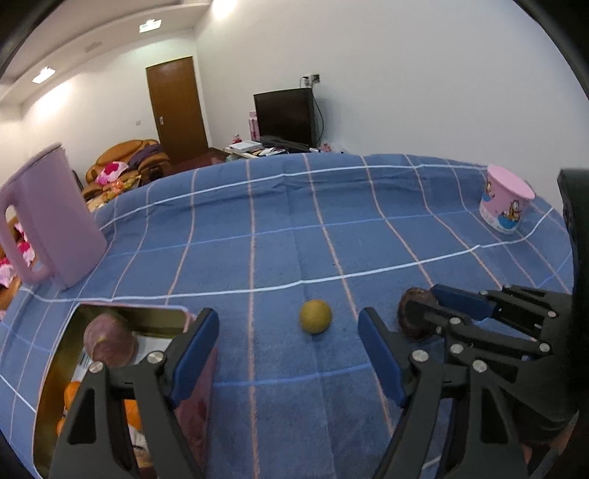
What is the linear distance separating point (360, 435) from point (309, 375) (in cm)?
5.8

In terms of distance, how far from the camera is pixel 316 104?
1.334 meters

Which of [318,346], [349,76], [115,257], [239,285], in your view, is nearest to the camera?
[318,346]

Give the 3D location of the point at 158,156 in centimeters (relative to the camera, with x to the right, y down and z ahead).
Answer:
(-179.5, -132.8, 253.9)

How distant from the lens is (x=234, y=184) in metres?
0.311

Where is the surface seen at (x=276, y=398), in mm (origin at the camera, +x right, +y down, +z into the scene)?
(-8, 100, 130)

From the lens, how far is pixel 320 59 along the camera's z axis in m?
1.087

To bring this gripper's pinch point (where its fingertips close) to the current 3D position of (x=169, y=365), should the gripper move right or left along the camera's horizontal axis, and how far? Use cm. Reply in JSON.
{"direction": "left", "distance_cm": 4.4}

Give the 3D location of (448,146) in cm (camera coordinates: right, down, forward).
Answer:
(74.9, -49.1, 76.8)

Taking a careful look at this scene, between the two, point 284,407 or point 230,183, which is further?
point 230,183

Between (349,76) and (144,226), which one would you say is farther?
(349,76)

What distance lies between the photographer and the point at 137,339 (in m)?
0.166

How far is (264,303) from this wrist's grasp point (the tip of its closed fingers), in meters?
0.070

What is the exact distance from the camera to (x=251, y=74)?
178.7cm

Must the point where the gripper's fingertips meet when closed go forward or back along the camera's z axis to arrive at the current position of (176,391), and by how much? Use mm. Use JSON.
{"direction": "back", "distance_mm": 70}

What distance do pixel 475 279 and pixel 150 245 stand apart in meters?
0.417

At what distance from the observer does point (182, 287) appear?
0.218 metres

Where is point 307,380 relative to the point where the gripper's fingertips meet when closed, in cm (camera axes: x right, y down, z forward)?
(1.4, 5.5, 0.8)

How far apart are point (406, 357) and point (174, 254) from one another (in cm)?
27.5

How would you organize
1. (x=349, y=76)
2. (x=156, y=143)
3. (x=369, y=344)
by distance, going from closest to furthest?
(x=369, y=344) < (x=349, y=76) < (x=156, y=143)

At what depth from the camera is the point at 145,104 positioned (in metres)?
2.617

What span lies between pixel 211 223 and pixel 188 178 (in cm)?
9.7

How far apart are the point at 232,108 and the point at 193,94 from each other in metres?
1.472

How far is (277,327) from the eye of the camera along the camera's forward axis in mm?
176

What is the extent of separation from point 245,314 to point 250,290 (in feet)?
0.089

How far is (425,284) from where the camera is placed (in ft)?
0.631

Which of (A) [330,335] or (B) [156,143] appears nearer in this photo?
(A) [330,335]
